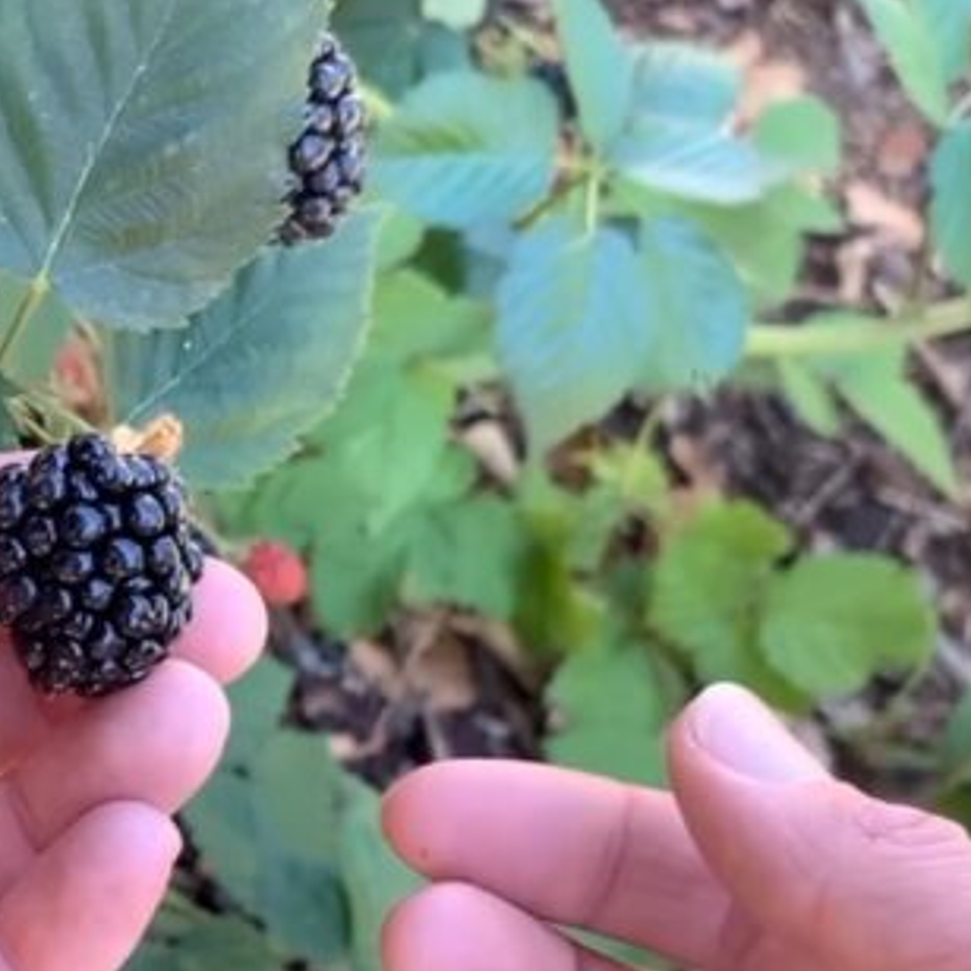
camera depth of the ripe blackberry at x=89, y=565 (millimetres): 350
